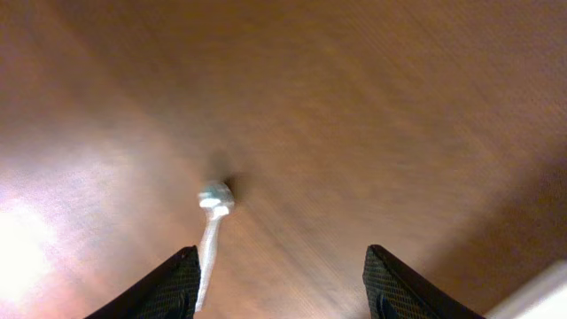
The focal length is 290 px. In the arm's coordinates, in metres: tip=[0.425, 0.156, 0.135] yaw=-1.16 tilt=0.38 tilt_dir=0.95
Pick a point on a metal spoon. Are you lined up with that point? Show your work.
Metal spoon: pixel (215, 196)
Spot straight below the gripper: (318, 180)
Offset right in the picture: about -0.084 m
Offset up in the picture: about -0.016 m
Picture right, in the arm's axes = (cos(yaw), sin(yaw)) = (cos(-1.16), sin(-1.16)) = (0.399, -0.917)
Picture up, in the arm's axes = (-sin(yaw), cos(yaw)) = (0.917, 0.399)
Move = offset right * picture right + offset up * picture up = -0.084 * (0.399, -0.917) + (-0.016) * (0.917, 0.399) = (-0.048, 0.071) m
Target = tip + move = (0.425, 0.156) + (-0.048, 0.071) = (0.377, 0.227) m
Distance to move = sqrt((-0.048)^2 + 0.071^2) = 0.086 m
Lined up (within 0.02 m)? 0.086 >= 0.02, so no
